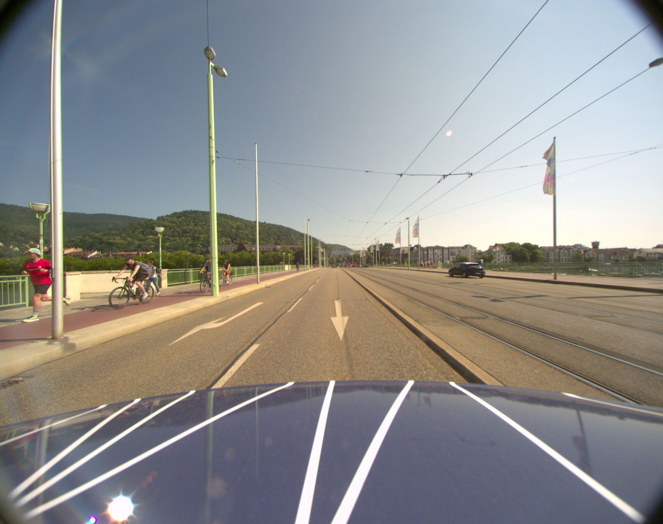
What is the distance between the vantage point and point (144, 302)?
809cm

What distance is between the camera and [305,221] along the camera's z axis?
42.8m

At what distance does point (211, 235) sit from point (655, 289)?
20793 mm

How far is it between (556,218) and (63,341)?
24438 millimetres

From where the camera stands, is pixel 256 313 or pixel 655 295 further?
pixel 655 295

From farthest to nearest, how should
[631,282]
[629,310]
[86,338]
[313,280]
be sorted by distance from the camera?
[313,280] → [631,282] → [629,310] → [86,338]

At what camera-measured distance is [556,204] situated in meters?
16.2

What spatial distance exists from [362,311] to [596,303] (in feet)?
27.9

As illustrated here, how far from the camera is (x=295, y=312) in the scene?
8.04 meters

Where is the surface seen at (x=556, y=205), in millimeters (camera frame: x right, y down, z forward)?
(15546, -4107, 16164)

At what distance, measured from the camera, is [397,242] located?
5488 centimetres

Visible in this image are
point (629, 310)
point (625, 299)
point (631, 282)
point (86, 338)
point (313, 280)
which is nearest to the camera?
point (86, 338)

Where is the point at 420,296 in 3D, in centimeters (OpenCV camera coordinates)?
(373, 138, 992)

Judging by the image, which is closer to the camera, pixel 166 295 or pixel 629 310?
pixel 629 310

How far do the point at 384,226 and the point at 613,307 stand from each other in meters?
17.2

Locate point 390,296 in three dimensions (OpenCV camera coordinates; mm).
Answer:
(2544, 1398, 10162)

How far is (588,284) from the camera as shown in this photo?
44.8ft

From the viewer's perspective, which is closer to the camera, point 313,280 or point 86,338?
point 86,338

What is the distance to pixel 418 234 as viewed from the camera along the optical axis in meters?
42.5

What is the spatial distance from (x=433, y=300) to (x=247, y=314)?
6906 millimetres

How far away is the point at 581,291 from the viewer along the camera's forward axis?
1197 cm

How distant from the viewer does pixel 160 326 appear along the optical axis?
21.2 ft

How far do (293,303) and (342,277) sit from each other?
1460 centimetres
